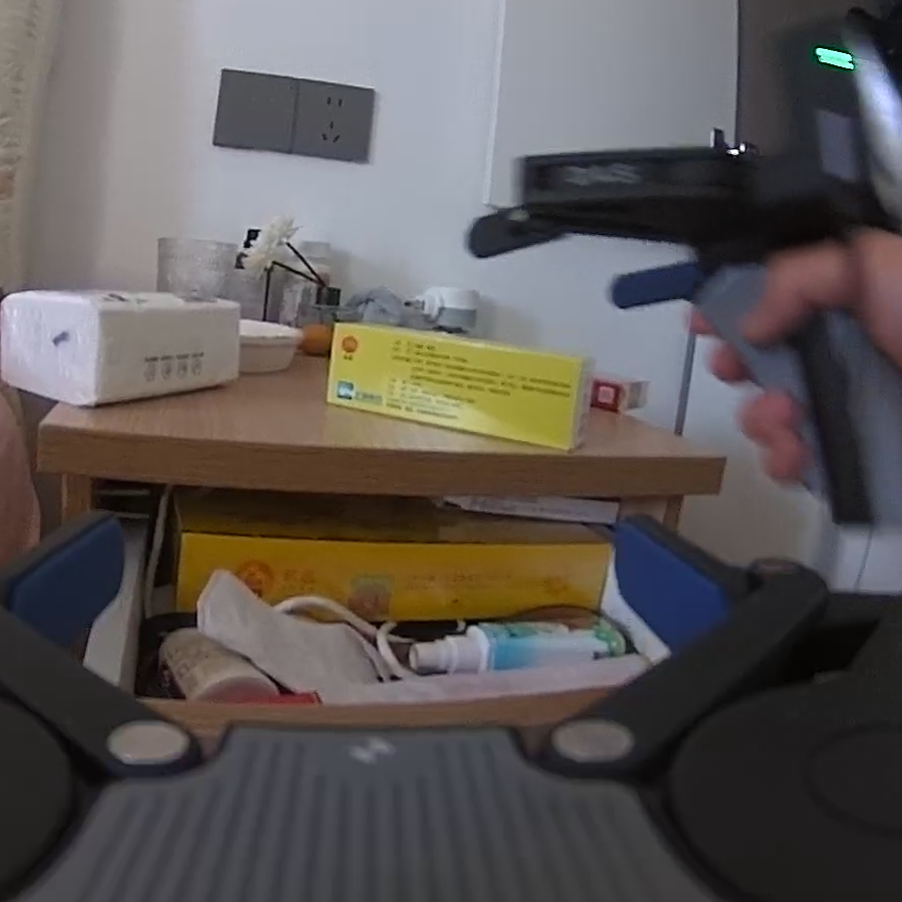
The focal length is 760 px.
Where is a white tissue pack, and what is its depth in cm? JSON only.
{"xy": [85, 348], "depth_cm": 39.1}
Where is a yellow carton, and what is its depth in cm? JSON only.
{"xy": [447, 380], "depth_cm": 45.3}
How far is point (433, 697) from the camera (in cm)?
36.4
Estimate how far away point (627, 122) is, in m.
0.884
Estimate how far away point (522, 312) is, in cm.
91.0
